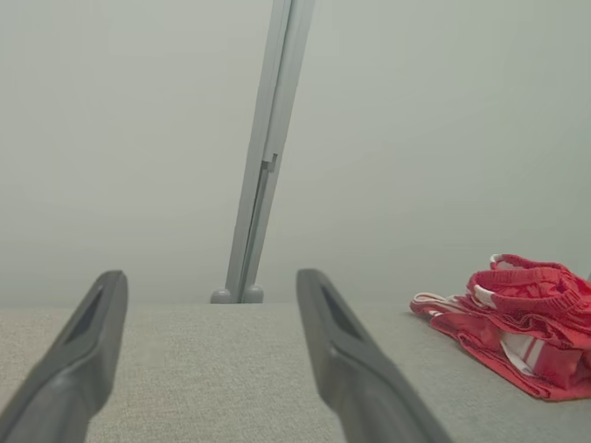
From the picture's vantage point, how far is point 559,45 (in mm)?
969

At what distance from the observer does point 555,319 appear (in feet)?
1.457

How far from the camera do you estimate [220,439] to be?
27.7 cm

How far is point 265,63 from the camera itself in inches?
28.15

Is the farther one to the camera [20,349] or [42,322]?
[42,322]

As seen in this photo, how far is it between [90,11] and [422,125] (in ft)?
2.052

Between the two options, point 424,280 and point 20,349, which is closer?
point 20,349

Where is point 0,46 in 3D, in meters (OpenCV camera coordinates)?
(-0.398, -0.241, 0.531)

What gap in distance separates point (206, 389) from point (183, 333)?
0.092 m

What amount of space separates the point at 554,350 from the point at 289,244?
1.650 feet

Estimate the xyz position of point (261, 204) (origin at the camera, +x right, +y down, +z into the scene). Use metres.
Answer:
(-0.064, -0.031, 0.801)

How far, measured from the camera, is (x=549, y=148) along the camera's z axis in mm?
1062

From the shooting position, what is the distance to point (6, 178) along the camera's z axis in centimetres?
57.9

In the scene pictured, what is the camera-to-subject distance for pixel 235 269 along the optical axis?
81.5 cm

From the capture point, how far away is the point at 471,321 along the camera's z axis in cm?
51.1

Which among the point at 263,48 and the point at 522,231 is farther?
the point at 522,231

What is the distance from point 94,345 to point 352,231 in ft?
2.807
